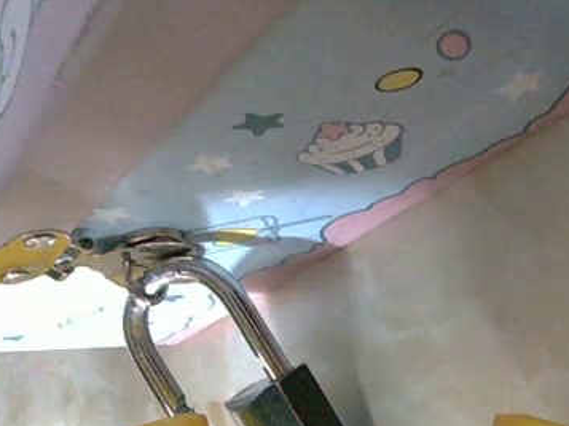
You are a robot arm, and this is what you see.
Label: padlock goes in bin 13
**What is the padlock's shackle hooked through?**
The shackle is hooked through a metal fitting on the pastel patterned item.

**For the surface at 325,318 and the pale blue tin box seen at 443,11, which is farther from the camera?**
surface at 325,318

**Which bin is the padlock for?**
Bin 13

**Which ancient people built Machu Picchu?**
The Inca

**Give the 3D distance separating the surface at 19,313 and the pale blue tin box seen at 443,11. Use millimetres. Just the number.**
120

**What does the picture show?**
A close-up of a padlock with a silver shackle hooked on a metal clasp, beside a pastel surface decorated with a cupcake and stars.

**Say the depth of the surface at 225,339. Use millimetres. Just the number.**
181

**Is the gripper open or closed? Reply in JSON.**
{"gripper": "open"}

